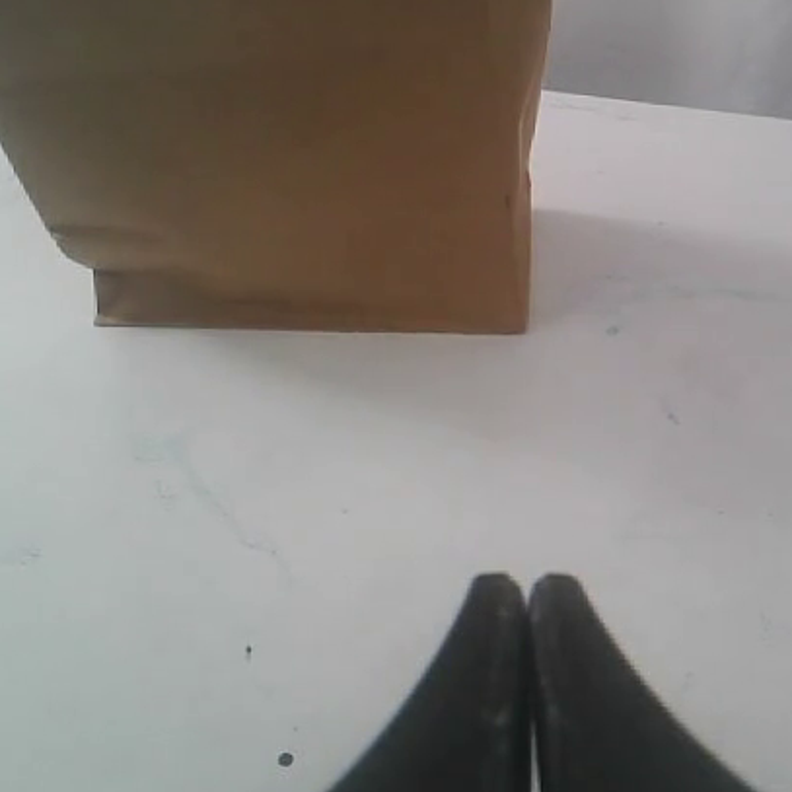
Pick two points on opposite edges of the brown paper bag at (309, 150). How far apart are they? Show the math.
True size: about 22.4 cm
Endpoints: (6, 150), (528, 150)
Size in the image = 528 - 6 = 522 px
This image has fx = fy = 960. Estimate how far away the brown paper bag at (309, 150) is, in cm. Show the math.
Depth = focal length * true size / size in the image = 960 * 22.4 / 522 = 41.2 cm
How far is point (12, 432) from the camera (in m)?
0.409
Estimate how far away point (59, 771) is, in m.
0.281
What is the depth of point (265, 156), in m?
0.404
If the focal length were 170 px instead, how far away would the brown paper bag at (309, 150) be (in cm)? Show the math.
Depth = focal length * true size / size in the image = 170 * 22.4 / 522 = 7.3 cm
